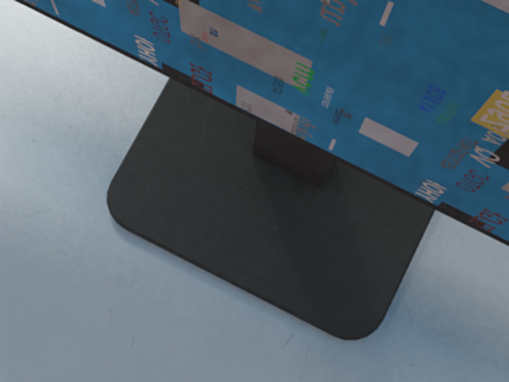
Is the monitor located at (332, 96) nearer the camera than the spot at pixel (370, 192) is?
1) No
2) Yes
2)

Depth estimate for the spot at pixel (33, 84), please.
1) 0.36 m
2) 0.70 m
2)

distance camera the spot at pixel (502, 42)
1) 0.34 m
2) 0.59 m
1)

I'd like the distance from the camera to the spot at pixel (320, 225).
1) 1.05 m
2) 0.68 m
2)

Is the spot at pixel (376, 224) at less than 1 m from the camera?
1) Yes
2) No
1)

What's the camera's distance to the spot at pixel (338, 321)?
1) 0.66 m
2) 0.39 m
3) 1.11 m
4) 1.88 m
1)

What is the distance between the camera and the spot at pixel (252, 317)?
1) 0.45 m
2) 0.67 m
2)

